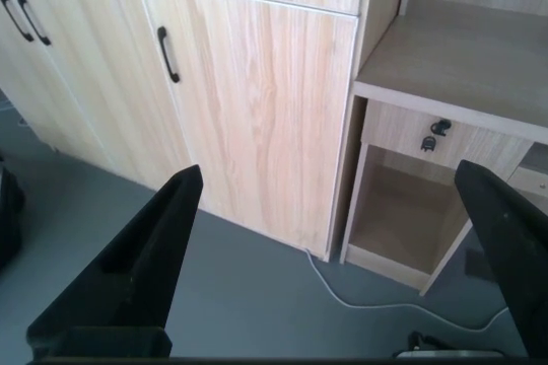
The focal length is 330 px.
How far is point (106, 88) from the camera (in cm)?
99.5
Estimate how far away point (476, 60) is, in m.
0.66
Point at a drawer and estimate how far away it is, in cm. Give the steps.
Location: (396, 126)
Opposite edges: (364, 121), (519, 161)
Size in the image = √((519 − 364)² + (161 − 121)²) = 160 px
Actual size ≈ 29.0 cm
Depth = focal length × actual size ÷ size in the image = 330 × 29.0 ÷ 160 = 59.8 cm
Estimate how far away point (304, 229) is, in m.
1.05
